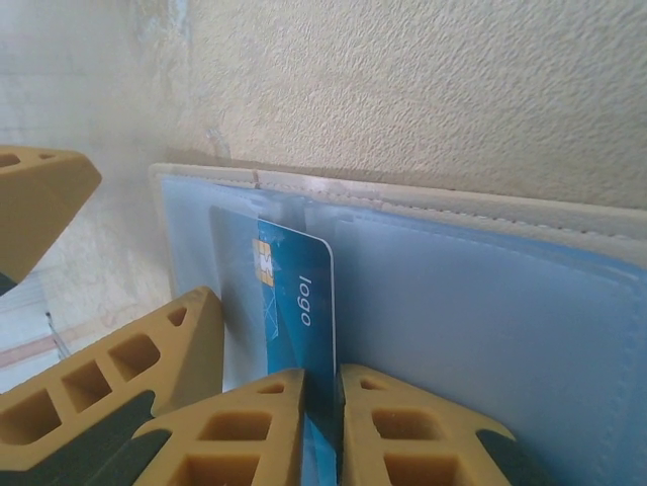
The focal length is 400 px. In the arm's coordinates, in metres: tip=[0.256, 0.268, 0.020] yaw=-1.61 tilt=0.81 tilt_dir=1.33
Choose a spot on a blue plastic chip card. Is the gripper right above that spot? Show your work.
Blue plastic chip card: at (295, 305)
Spot straight below the gripper: (324, 384)
Error right in the picture: about -0.010 m
Error up in the picture: about 0.018 m
Picture right, in the arm's axes = (cos(yaw), sin(yaw)) = (cos(-1.61), sin(-1.61)) = (-0.039, -0.999)
Picture up, in the arm's axes = (-sin(yaw), cos(yaw)) = (0.999, -0.039)
Move = error right * picture right + error up * picture up = -0.010 * (-0.039, -0.999) + 0.018 * (0.999, -0.039) = (0.018, 0.009) m
Goal = tip + move = (0.256, 0.268) + (0.018, 0.009) = (0.274, 0.277) m
Length of the move = sqrt(0.018^2 + 0.009^2) = 0.02012 m
Lined up (within 0.02 m)? 0.02012 >= 0.02, so no
